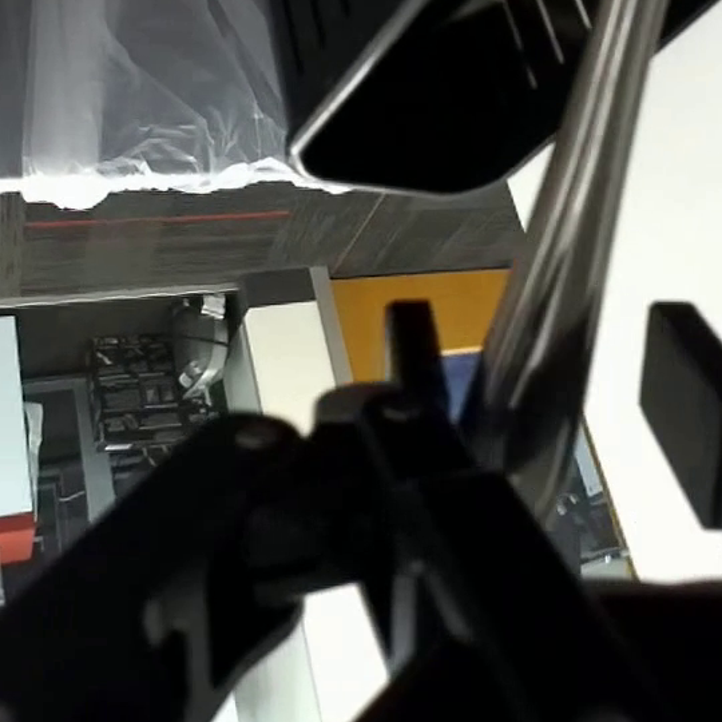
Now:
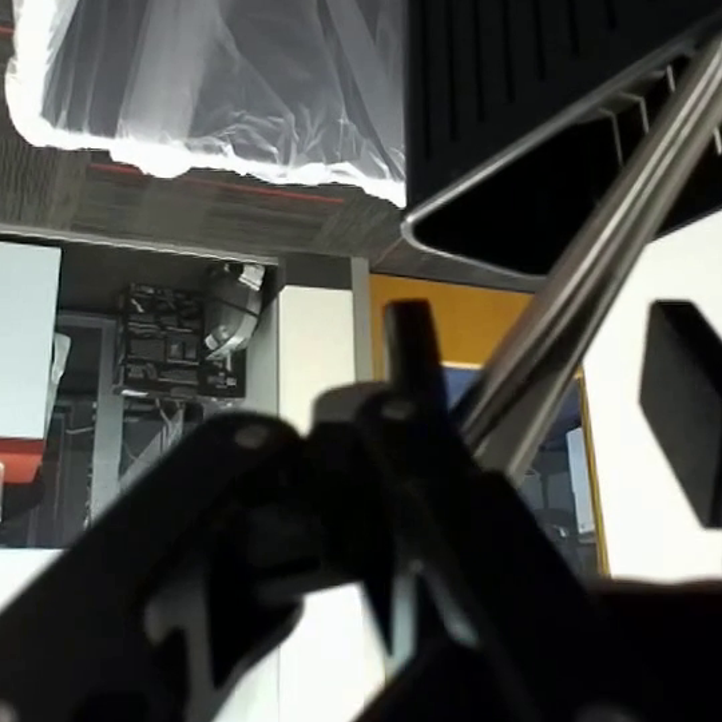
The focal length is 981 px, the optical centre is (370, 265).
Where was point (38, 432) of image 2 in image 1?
[26, 506]
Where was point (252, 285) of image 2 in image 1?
[215, 315]
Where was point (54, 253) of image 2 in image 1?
[7, 322]
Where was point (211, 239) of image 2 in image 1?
[164, 277]
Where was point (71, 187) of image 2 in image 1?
[12, 252]
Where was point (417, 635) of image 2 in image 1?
on the gripper
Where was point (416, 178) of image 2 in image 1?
[293, 101]
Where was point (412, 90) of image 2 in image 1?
[272, 7]
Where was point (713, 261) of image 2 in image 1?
[659, 187]
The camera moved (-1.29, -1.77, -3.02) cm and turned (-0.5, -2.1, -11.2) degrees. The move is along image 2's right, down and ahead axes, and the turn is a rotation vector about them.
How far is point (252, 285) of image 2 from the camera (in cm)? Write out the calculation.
In image 1: (215, 315)
Lens distortion: small
Without the rotation = (215, 315) rotated by (0.5, 2.1, 11.2) degrees = (246, 279)
Disparity in x = 246 - 252 = -6 px, too small to triangulate
Depth ≈ 283.7 cm
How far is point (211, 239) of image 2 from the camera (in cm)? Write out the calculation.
In image 1: (164, 277)
Lens distortion: small
Without the rotation = (164, 277) rotated by (0.5, 2.1, 11.2) degrees = (203, 232)
Disparity in x = 203 - 211 = -8 px, too small to triangulate
Depth ≈ 269.5 cm
